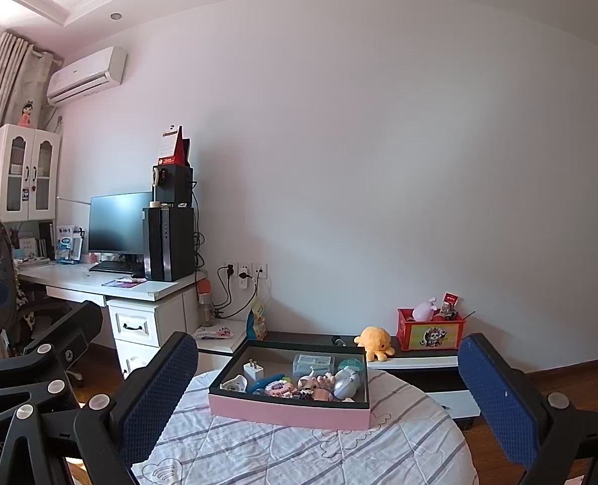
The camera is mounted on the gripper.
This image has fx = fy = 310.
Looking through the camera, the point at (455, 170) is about 153.0 centimetres away.
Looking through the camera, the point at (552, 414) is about 5.8 centimetres away.
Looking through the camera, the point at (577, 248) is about 141.7 centimetres away.
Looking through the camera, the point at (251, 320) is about 152.5 centimetres away.
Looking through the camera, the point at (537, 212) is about 146.1 centimetres away.
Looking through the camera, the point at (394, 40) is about 153.4 centimetres away.
